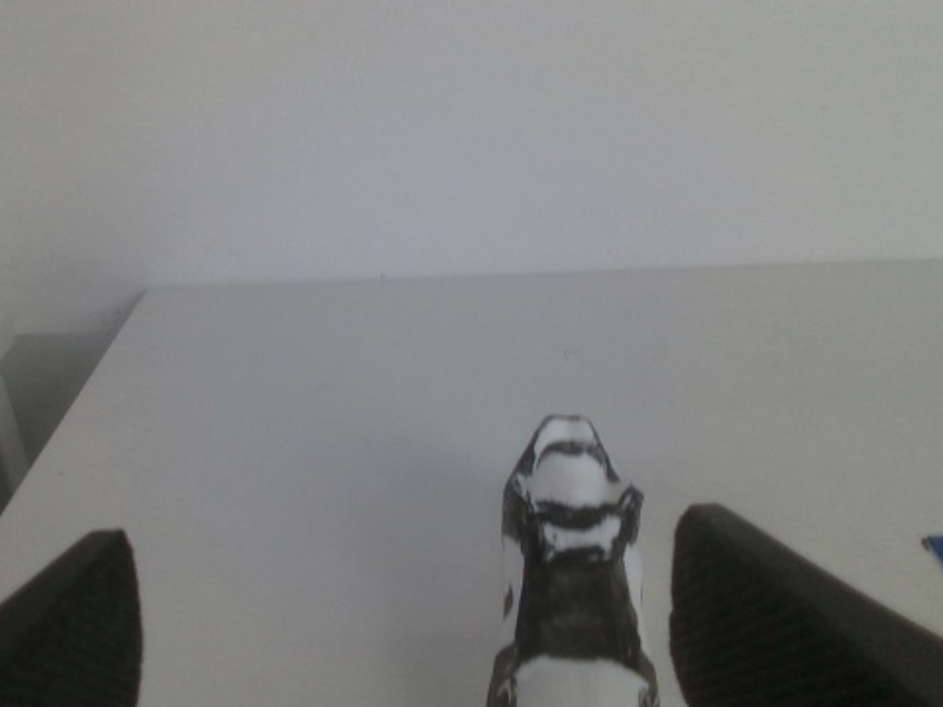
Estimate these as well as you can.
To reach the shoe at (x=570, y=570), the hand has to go right.
